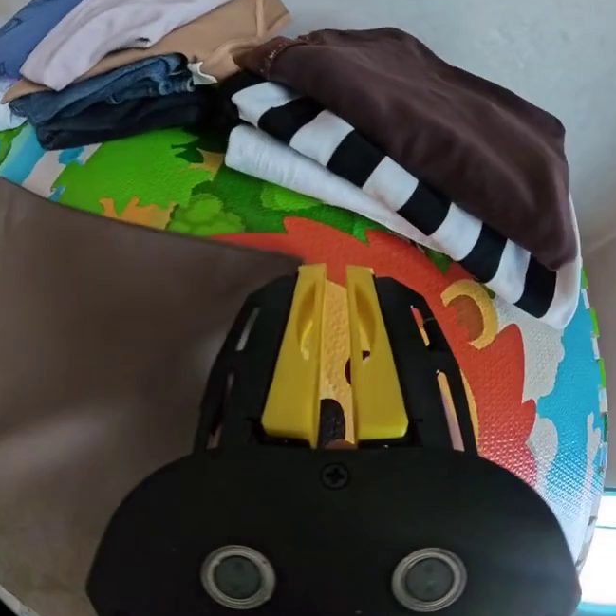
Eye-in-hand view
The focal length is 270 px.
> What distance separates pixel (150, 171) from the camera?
Estimated at 11in.
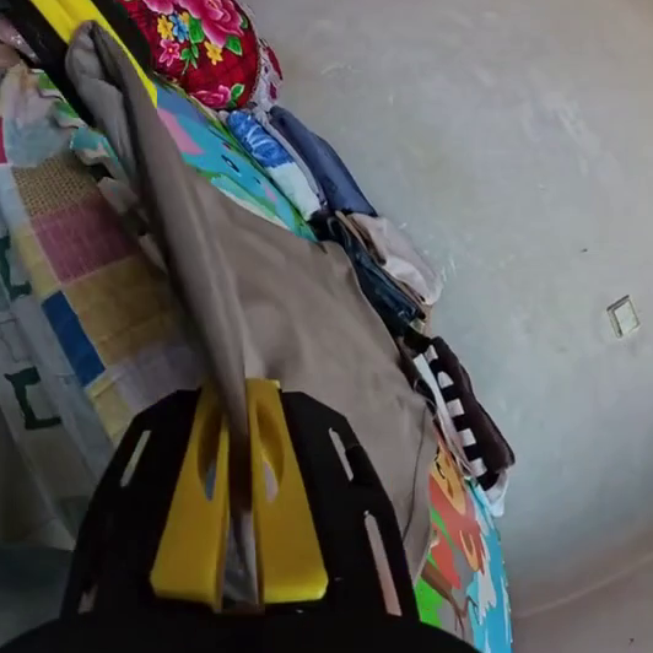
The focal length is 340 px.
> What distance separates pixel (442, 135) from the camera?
Estimated at 49in.
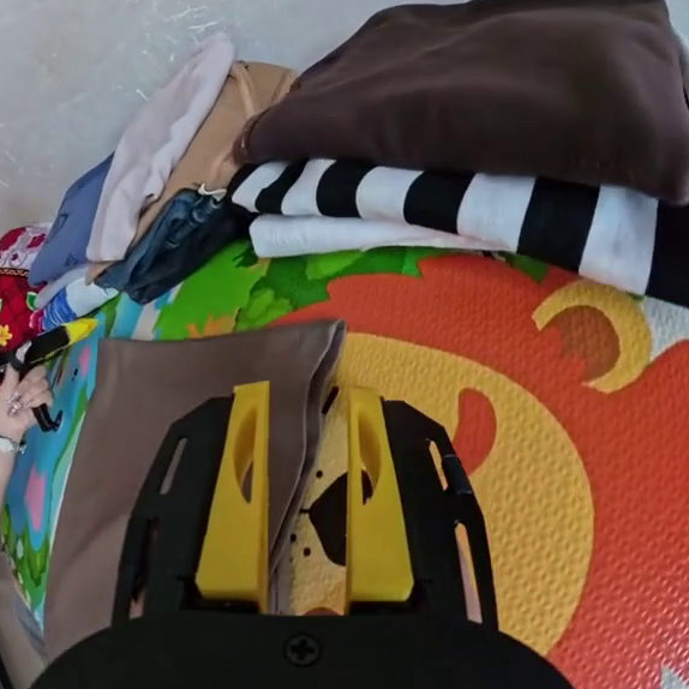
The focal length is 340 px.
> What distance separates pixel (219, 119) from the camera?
Estimated at 16in.
